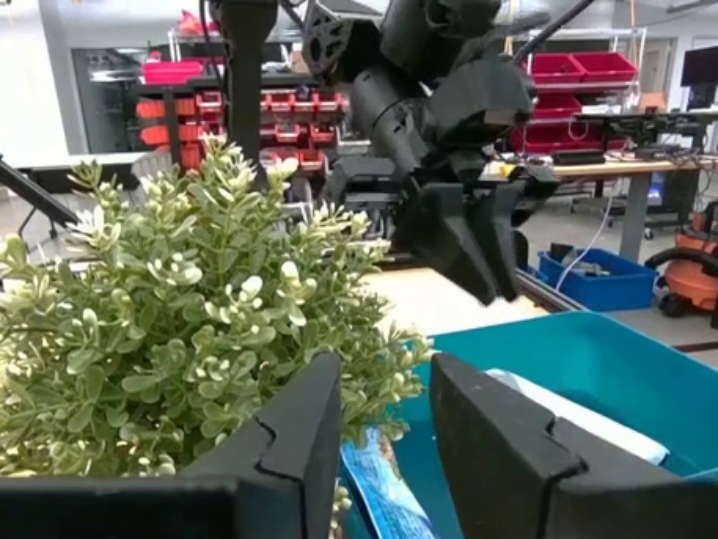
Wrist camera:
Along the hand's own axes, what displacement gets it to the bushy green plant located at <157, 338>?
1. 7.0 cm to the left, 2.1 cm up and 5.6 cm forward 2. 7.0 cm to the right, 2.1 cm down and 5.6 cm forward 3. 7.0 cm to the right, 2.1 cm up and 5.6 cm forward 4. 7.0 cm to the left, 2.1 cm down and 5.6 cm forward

4

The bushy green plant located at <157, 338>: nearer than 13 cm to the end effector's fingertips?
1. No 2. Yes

2

